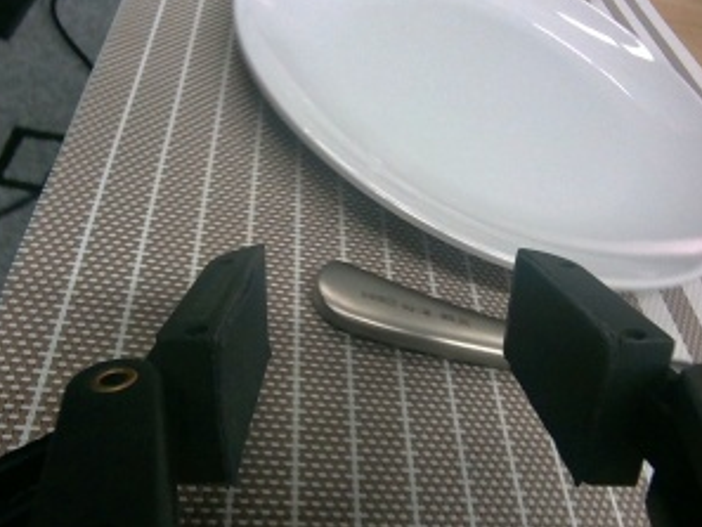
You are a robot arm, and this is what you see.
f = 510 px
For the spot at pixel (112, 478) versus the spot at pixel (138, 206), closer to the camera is the spot at pixel (112, 478).
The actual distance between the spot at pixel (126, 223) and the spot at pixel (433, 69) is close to 14.0 centimeters.
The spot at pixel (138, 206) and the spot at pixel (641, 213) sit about 16.7 centimeters from each other.
